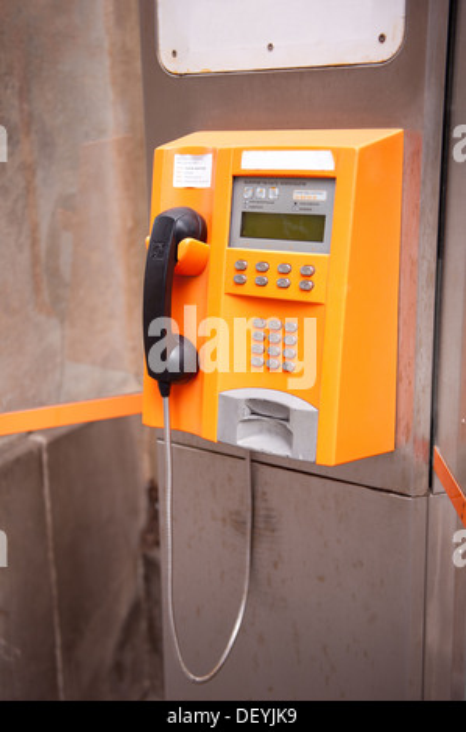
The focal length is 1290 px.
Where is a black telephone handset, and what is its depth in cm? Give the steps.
Position in the image: (158, 299)
Edge pixels: (164, 396), (172, 209)
Size in the image = √((172 - 164)² + (396 - 209)²) = 187 px
Real size ≈ 22.5 cm
Depth = focal length · real size / size in the image = 1290 · 22.5 / 187 = 155.2 cm
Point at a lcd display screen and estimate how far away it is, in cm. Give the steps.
Position in the image: (284, 226)
Edge pixels: (242, 225), (324, 228)
Size in the image = √((324 - 242)² + (228 - 225)²) = 82 px
Real size ≈ 9.5 cm
Depth = focal length · real size / size in the image = 1290 · 9.5 / 82 = 149.5 cm
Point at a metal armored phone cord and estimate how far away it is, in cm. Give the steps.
Position in the image: (170, 559)
Edge pixels: (167, 397), (214, 675)
Size in the image = √((214 - 167)² + (675 - 397)²) = 282 px
Real size ≈ 35.2 cm
Depth = focal length · real size / size in the image = 1290 · 35.2 / 282 = 161.0 cm
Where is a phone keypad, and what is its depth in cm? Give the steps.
Position in the image: (275, 278)
Edge pixels: (234, 273), (315, 284)
Size in the image = √((315 - 234)² + (284 - 273)²) = 82 px
Real size ≈ 9.4 cm
Depth = focal length · real size / size in the image = 1290 · 9.4 / 82 = 147.9 cm
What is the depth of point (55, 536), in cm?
202.4
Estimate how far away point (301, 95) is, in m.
1.555
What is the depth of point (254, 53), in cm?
157.5
